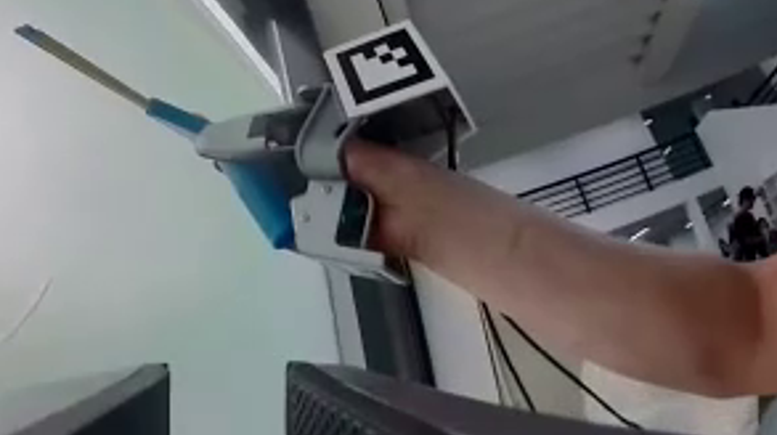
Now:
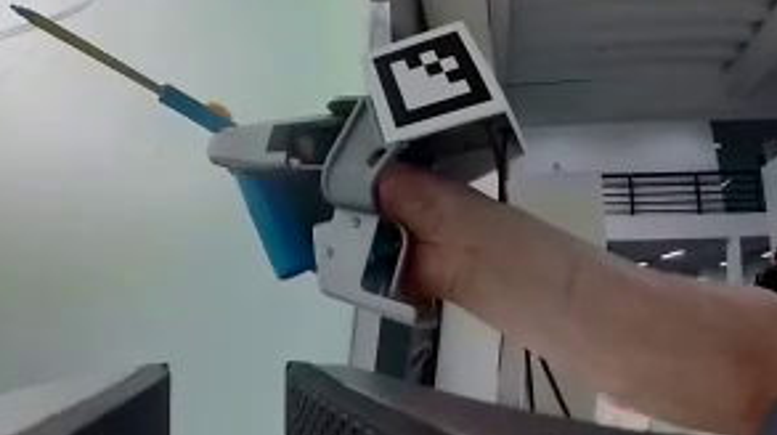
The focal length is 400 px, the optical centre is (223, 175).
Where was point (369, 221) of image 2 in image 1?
moved
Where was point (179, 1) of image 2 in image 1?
[123, 238]
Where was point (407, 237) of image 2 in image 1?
moved
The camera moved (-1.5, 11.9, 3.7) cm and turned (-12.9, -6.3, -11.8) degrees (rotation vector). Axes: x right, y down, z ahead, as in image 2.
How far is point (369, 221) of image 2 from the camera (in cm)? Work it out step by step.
Match in image 1: it moved, so can't triangulate
Depth by eye ≈ 21.1 cm
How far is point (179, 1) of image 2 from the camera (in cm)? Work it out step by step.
Match in image 1: (123, 238)
Lens distortion: too large to triangulate
Depth by eye ≈ 35.0 cm
